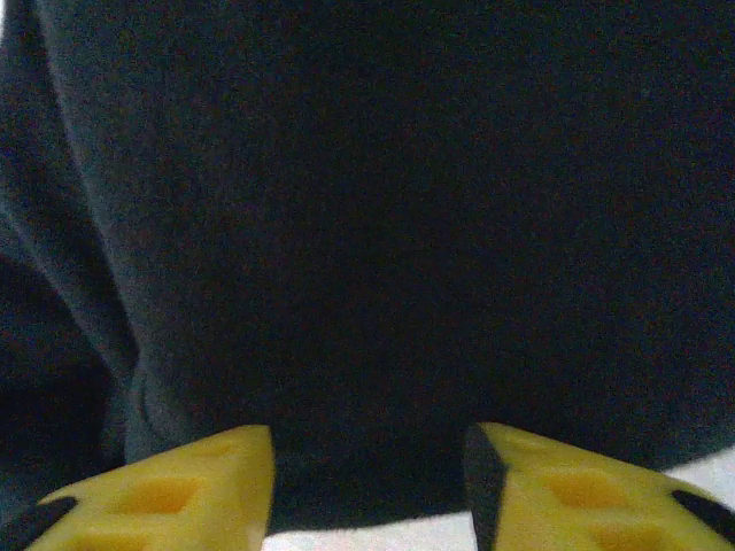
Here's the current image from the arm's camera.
The estimated depth of the point at (652, 342) from the camera is 8.9 centimetres.
The point at (614, 449) and the point at (357, 429) sit about 5.5 centimetres from each other.
Measured from the camera, the point at (482, 60) is 8.0 centimetres away.
From the point at (161, 292) to the point at (482, 60) it is 7.9 centimetres.
Checking the point at (303, 70) against the point at (357, 429), the one with less depth is the point at (303, 70).
From where the picture was taken, the point at (183, 333) is about 9.8 centimetres away.
The camera depth at the point at (614, 449) is 9.4 centimetres.
